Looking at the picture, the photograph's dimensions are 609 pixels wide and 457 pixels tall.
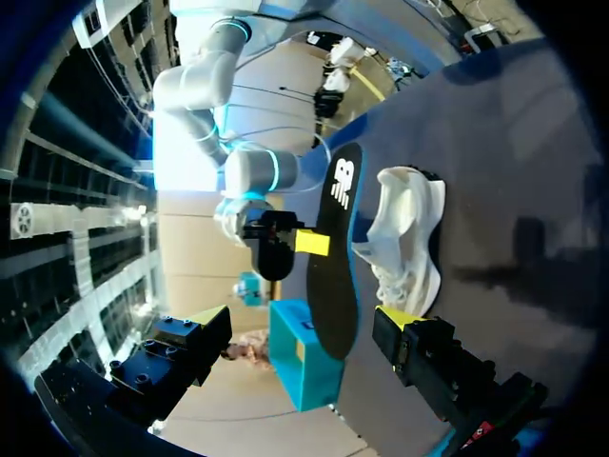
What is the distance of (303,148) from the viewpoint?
2.33 m

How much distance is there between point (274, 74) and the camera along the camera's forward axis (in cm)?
196.1

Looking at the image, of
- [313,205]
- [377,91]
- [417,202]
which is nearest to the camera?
[417,202]

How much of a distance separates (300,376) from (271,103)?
102.35 inches

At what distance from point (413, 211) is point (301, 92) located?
2.60 m

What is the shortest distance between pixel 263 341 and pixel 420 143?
2.11 m

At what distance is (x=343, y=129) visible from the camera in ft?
1.96

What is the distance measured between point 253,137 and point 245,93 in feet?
1.97

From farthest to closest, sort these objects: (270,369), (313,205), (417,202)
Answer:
(270,369) > (313,205) > (417,202)

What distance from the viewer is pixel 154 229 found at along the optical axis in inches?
173.04

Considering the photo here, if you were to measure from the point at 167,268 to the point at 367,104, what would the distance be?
9.422 feet

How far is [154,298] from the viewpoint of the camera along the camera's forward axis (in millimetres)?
4579

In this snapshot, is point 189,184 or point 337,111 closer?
point 189,184

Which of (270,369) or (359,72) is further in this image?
(270,369)

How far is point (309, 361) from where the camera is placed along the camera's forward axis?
0.47m

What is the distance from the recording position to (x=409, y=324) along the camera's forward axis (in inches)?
2.98

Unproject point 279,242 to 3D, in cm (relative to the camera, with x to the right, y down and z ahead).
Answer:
(-3.4, 1.3, 28.9)

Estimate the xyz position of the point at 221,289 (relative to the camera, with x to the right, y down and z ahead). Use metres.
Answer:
(-1.053, 0.731, 2.375)

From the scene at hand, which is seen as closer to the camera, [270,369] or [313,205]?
[313,205]

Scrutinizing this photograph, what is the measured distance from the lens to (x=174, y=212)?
196.0 centimetres

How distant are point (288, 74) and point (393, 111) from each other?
2435 millimetres

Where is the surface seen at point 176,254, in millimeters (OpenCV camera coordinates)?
(-1518, 258, 2068)

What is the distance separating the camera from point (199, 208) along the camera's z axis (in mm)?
2060
